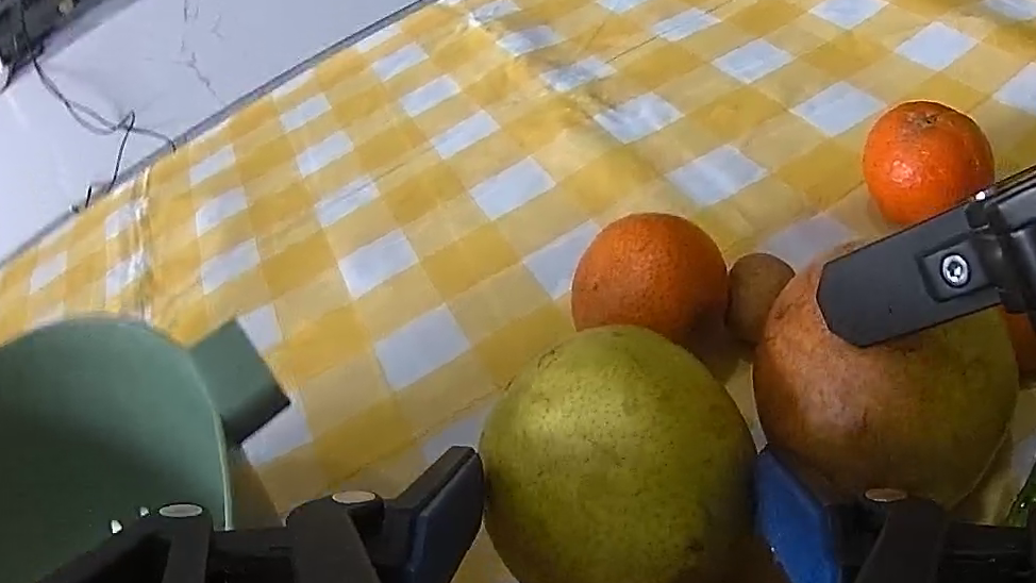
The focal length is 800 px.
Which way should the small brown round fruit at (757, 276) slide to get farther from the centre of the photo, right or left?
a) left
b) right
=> b
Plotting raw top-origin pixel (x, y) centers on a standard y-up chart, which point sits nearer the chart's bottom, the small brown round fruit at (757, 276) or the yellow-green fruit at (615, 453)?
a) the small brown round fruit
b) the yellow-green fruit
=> a
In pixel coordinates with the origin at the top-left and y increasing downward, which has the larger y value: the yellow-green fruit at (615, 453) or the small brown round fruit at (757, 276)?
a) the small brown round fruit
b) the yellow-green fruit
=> b
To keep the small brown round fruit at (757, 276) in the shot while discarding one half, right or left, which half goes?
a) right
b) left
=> b
